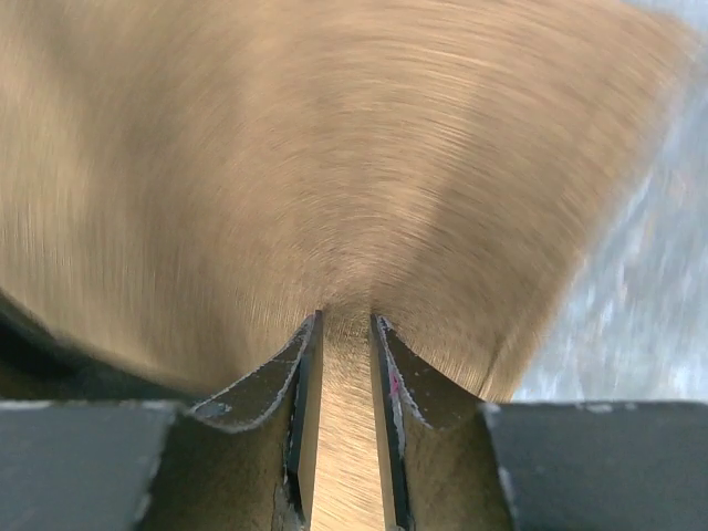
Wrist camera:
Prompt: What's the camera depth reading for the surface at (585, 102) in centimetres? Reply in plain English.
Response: The camera sees the surface at (585, 102) at a depth of 11.9 centimetres.

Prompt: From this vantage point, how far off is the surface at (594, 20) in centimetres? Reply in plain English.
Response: From the viewpoint of this photo, the surface at (594, 20) is 11.3 centimetres away.

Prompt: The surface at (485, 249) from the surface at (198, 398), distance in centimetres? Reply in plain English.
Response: The Euclidean distance from the surface at (485, 249) to the surface at (198, 398) measures 12.5 centimetres.

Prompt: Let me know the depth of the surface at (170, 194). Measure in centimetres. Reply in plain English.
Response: Along the camera's viewing axis, the surface at (170, 194) is 16.0 centimetres out.

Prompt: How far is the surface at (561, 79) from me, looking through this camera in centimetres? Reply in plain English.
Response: The surface at (561, 79) lies at roughly 11.9 centimetres from the camera.

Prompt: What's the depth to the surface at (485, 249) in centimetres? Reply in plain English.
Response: The estimated depth of the surface at (485, 249) from the camera is 13.6 centimetres.

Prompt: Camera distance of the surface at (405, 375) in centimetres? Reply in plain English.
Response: From where the picture was taken, the surface at (405, 375) is about 9.3 centimetres away.

